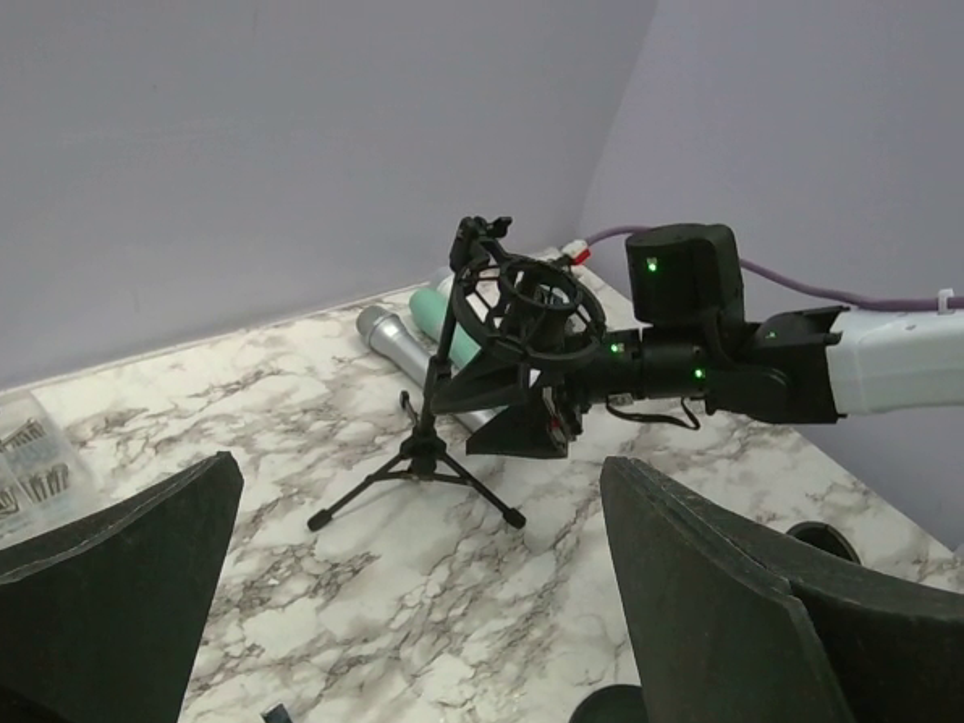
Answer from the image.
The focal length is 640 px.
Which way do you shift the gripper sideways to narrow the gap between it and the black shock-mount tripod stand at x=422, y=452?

Left.

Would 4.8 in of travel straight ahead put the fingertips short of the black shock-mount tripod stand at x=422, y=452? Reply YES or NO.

YES.

